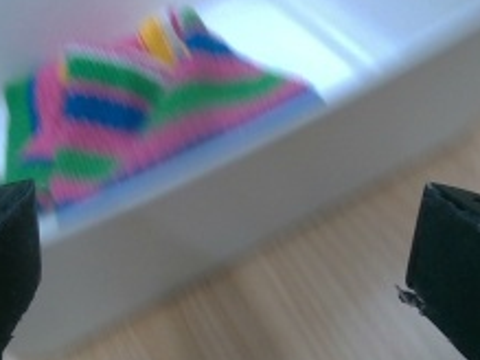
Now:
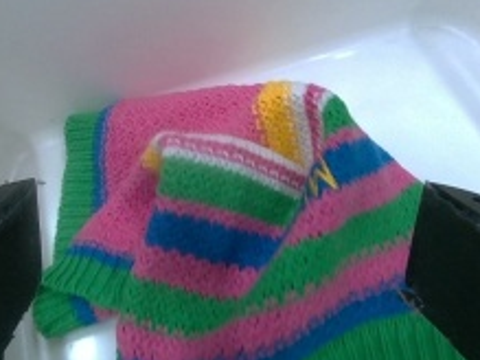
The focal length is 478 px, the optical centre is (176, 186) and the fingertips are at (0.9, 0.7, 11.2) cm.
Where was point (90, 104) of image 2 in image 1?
[21, 72]
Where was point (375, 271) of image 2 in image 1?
[235, 113]
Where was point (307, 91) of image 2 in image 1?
[170, 10]
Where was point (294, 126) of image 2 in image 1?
[165, 35]
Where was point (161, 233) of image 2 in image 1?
[72, 108]
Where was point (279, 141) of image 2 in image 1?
[155, 49]
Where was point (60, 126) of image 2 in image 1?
[1, 96]
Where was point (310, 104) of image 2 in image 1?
[174, 18]
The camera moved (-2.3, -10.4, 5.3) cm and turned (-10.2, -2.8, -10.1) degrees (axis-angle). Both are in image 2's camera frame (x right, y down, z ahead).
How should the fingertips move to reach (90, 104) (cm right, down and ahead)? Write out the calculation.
In image 1: (21, 72)
Lens distortion: small
With the camera's turn undone = (21, 72) rotated by (10.2, 2.8, 10.1) degrees = (68, -46)
Parallax in y = -46 - 104 = -150 px
Pixels from centre = -46 - 186 = -232 px
Depth = (focal length * move down - pixels from centre * move ahead) / parallax = (478 * (-10.4) - (-232) * 5.3) / (-150) = (-4971.2 - (-1229.6)) / (-150) = -3741.6 / (-150) = 24.9 cm
Right of the camera = (x - centre x) * depth / focal length = (90 - 176) * 24.9 / 478 = -4.5 cm
Down from the camera = (y - centre y) * depth / focal length = (104 - 186) * 24.9 / 478 = -4.3 cm
From the fingertips = (right, down, depth) - fingertips = (-4.5, -4.3, 24.9) - (0.9, 0.7, 11.2) = (-5.4, -5.0, 13.7) cm
Would closing now pinch that exact spot? no
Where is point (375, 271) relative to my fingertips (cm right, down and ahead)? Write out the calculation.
In image 1: (235, 113)
Lens distortion: small
With the camera's turn undone = (235, 113) rotated by (10.2, 2.8, 10.1) degrees = (282, 36)
Parallax in y = 36 - 271 = -235 px
Pixels from centre = 36 - 186 = -150 px
Depth = (focal length * move down - pixels from centre * move ahead) / parallax = (478 * (-10.4) - (-150) * 5.3) / (-235) = (-4971.2 - (-795)) / (-235) = -4176.2 / (-235) = 17.8 cm
Right of the camera = (x - centre x) * depth / focal length = (375 - 176) * 17.8 / 478 = 7.4 cm
Down from the camera = (y - centre y) * depth / focal length = (271 - 186) * 17.8 / 478 = 3.2 cm
From the fingertips = (right, down, depth) - fingertips = (7.4, 3.2, 17.8) - (0.9, 0.7, 11.2) = (6.5, 2.5, 6.6) cm
Would closing now pinch that exact spot? no
